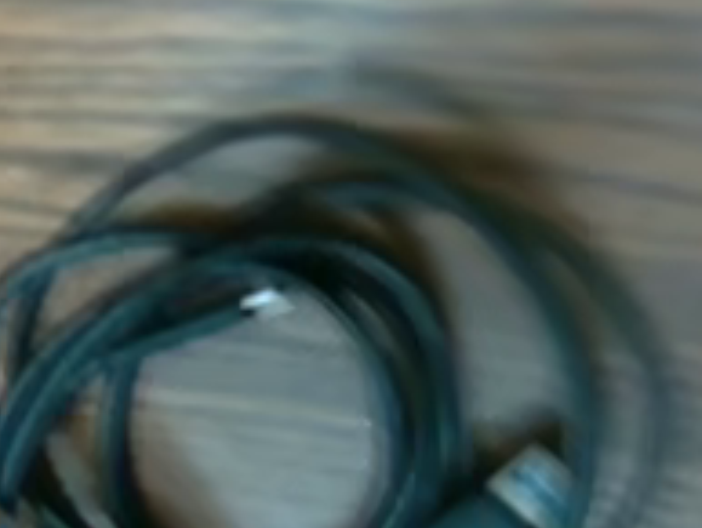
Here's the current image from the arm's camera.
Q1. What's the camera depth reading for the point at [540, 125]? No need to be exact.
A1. 21 cm

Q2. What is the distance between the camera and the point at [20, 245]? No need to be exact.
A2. 23 cm

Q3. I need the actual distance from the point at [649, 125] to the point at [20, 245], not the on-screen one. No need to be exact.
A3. 11 cm

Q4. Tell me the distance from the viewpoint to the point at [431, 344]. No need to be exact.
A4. 21 cm

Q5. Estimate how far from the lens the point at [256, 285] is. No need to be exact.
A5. 21 cm

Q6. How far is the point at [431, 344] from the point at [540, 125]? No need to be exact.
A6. 4 cm

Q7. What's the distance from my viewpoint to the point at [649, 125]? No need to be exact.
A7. 21 cm

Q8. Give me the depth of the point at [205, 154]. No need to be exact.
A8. 22 cm

